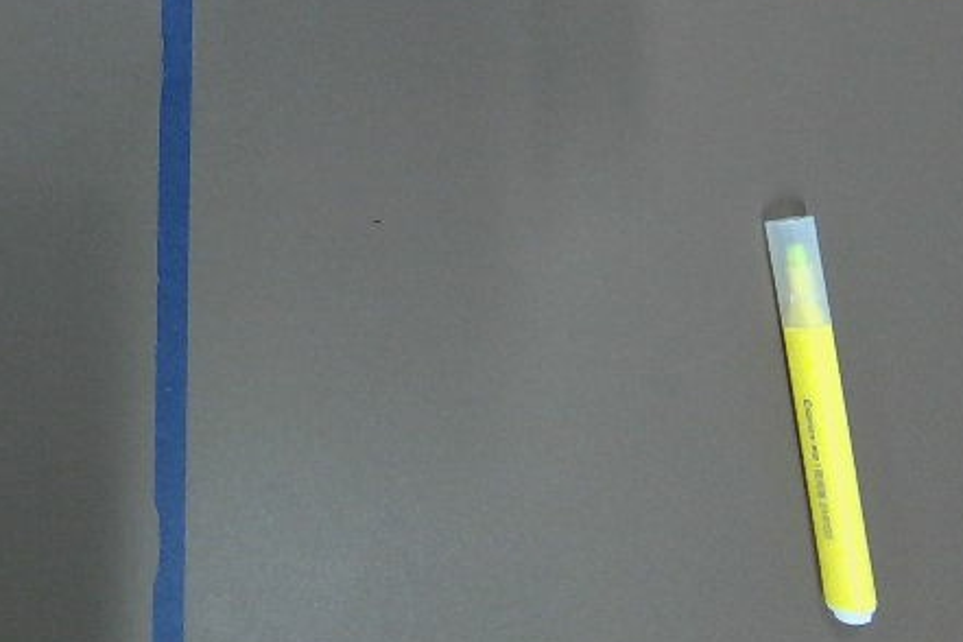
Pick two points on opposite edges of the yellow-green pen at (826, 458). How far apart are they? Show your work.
Physical span ≈ 13.8 cm
Edge pixels: (788, 218), (854, 625)
Span in pixels = √((854 − 788)² + (625 − 218)²) = 412 px
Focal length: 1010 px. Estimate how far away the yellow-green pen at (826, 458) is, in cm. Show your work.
Distance from the camera = focal length × physical span / span in pixels = 1010 × 13.8 / 412 = 33.8 cm
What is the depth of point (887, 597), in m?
0.34
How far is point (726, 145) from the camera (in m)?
0.34
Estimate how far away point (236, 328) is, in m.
0.33
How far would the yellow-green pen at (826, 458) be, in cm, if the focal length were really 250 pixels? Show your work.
Distance from the camera = focal length × physical span / span in pixels = 250 × 13.8 / 412 = 8.4 cm
